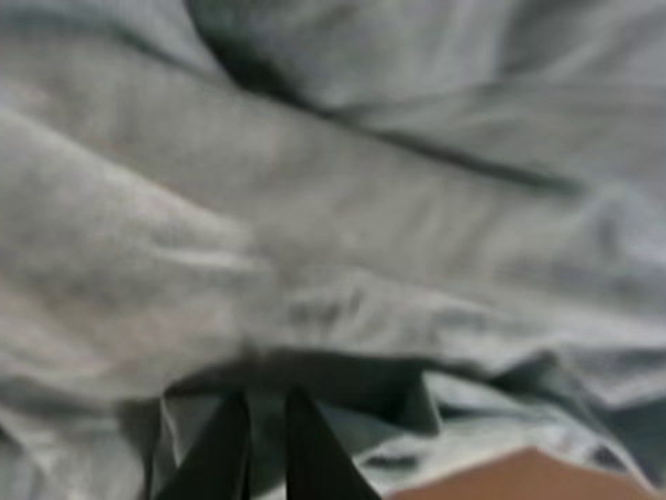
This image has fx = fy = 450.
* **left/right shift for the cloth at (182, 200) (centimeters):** 1.5 left
